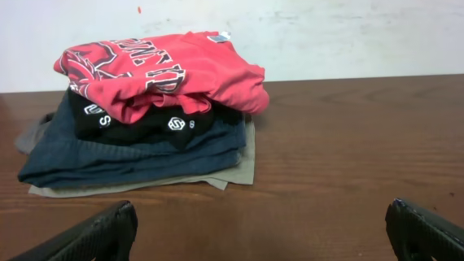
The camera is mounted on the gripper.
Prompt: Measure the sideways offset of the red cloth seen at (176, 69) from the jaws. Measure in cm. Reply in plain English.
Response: To be in line with the red cloth seen at (176, 69), the fingertips should slide 10.2 centimeters left.

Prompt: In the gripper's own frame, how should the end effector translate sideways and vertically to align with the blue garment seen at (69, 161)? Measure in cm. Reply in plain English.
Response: The sideways and vertical offset from the gripper's axis to the blue garment seen at (69, 161) is 20.9 centimeters left and 9.3 centimeters down.

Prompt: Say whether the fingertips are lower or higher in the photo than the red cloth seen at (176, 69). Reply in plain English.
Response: The fingertips are lower in the photo.

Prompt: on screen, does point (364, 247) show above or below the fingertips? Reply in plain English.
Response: In the photo, point (364, 247) is below the fingertips.

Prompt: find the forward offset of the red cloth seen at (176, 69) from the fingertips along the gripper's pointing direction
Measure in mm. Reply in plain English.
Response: Depth-wise, along the approach, the red cloth seen at (176, 69) lies in front of the fingers by 236 millimeters.

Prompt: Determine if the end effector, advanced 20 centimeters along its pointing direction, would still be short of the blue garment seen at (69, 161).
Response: Nope.

